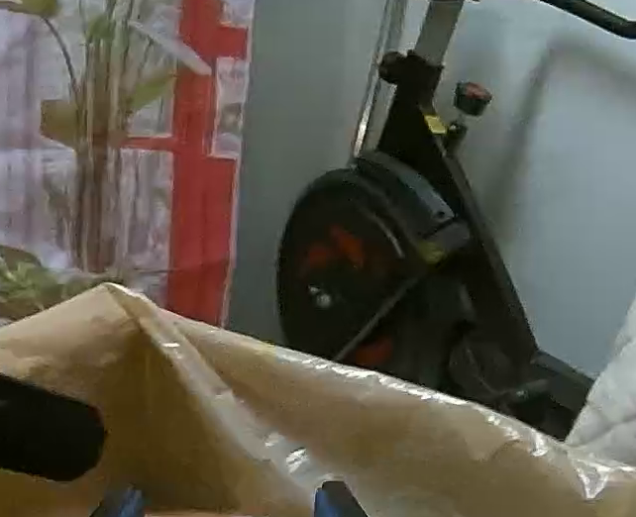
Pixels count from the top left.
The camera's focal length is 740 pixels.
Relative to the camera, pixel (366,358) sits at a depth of 52.3 inches.
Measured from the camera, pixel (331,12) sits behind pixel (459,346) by 14.1 inches.
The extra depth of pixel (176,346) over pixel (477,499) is 1.6 inches.
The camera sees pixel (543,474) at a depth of 9.4 inches.
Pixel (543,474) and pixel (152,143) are 34.2 inches apart.
